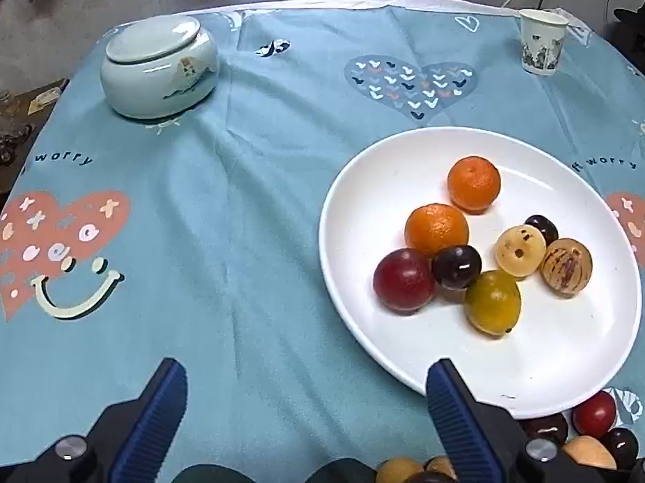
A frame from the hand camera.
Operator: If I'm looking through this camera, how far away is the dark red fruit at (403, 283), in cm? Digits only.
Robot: 25.8
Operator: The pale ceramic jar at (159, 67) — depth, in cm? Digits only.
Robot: 38.2
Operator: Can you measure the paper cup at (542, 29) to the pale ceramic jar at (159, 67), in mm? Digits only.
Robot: 469
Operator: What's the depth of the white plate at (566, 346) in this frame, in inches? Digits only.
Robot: 10.2
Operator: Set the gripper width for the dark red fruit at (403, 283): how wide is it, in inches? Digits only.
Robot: 1.5
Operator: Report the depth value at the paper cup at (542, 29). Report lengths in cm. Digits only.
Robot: 43.8
